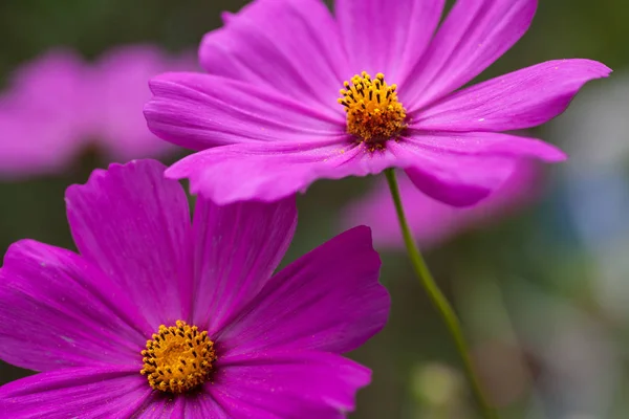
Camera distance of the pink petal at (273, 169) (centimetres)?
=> It's roughly 19.5 centimetres from the lens.
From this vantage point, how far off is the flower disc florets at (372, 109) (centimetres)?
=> It's 22.4 centimetres away.
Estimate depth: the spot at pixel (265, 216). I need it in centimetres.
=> Roughly 20.4 centimetres from the viewpoint.
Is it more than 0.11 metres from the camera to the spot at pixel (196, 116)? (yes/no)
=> yes
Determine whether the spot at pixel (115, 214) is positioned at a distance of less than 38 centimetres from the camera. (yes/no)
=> yes
